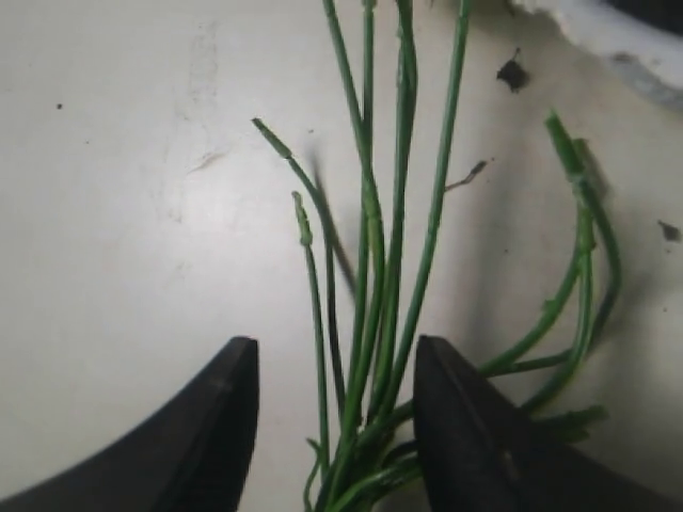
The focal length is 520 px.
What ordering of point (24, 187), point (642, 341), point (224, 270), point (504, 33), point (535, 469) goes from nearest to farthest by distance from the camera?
point (535, 469) → point (642, 341) → point (504, 33) → point (224, 270) → point (24, 187)

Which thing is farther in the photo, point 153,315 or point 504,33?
point 153,315

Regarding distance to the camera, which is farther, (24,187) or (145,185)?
(24,187)

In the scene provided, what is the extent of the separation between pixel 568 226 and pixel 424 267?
0.141ft

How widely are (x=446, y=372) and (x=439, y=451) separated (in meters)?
0.015

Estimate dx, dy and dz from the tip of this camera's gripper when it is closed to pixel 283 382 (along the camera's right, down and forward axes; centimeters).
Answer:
(-2.0, 2.1, 6.9)

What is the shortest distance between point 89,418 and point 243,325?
0.311 feet

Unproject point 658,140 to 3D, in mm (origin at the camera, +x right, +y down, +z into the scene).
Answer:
(83, -24, 138)

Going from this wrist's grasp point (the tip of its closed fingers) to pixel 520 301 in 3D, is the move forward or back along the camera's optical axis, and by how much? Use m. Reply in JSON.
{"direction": "forward", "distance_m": 0.029}

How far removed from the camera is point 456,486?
8.7cm

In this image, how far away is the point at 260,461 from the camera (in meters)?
0.190

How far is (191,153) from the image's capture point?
0.216 metres

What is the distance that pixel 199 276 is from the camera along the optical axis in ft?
0.699

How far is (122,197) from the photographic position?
0.236m

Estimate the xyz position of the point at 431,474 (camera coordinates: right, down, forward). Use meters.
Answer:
(0.018, 0.047, 0.103)

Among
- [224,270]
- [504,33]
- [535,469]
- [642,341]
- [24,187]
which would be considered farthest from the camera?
[24,187]

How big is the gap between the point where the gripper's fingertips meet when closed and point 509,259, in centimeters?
6.4

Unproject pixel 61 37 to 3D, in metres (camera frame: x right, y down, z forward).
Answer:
(-0.140, -0.099, 0.266)

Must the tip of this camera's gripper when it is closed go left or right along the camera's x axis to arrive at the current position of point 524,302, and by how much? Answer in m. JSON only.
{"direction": "right", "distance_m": 0.053}

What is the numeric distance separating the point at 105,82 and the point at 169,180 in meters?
0.066

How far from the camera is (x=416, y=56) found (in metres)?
0.176

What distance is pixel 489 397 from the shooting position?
8.9 centimetres

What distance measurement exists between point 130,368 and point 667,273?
0.201 metres

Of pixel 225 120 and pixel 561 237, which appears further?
pixel 225 120

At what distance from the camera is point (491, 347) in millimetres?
153

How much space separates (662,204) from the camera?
0.136 metres

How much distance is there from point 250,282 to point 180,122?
75 mm
